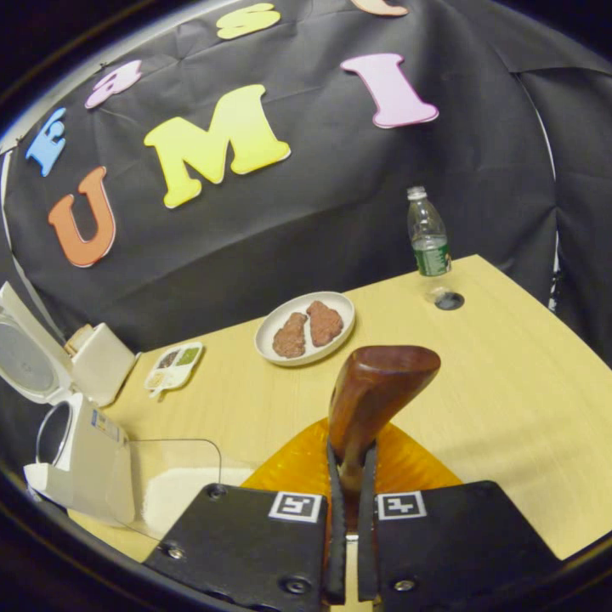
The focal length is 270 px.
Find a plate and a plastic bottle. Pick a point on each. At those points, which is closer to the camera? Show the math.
Plate: at (335, 300), depth ≈ 54.2 cm
Plastic bottle: at (422, 219), depth ≈ 39.3 cm
Depths: 39.3 < 54.2
Answer: plastic bottle
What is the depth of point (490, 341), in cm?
34.8
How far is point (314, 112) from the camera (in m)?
0.485
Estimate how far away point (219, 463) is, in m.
0.292
